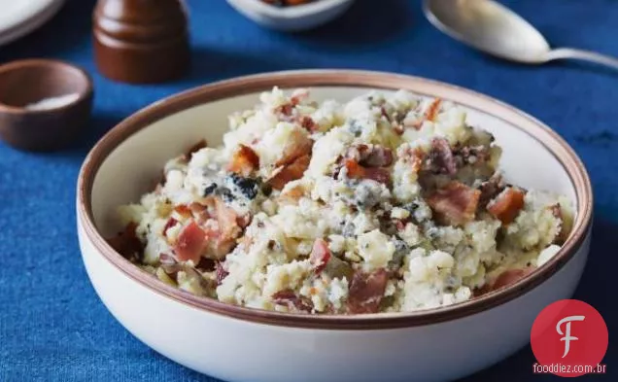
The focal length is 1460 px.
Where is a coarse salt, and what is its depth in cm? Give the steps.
Location: (52, 102)
Edges: (25, 108), (79, 96)
Size in the image = √((79 − 25)² + (108 − 96)²) = 55 px
Physical size ≈ 3.0 cm
Distance = focal length × physical size / size in the image = 1460 × 3.0 / 55 = 79.6 cm
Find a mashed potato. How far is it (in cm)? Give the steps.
Location: (343, 209)
Edges: (121, 217), (568, 205)
Size in the image = √((568 − 121)² + (217 − 205)²) = 447 px
Physical size ≈ 19.3 cm
Distance = focal length × physical size / size in the image = 1460 × 19.3 / 447 = 63.0 cm
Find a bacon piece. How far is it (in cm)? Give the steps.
Location: (503, 280)
Edges: (474, 294), (532, 267)
Size in the image = √((532 − 474)² + (294 − 267)²) = 64 px
Physical size ≈ 2.7 cm
Distance = focal length × physical size / size in the image = 1460 × 2.7 / 64 = 61.6 cm
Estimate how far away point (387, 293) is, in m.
0.60
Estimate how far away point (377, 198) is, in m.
0.62
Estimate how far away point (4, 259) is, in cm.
69.9
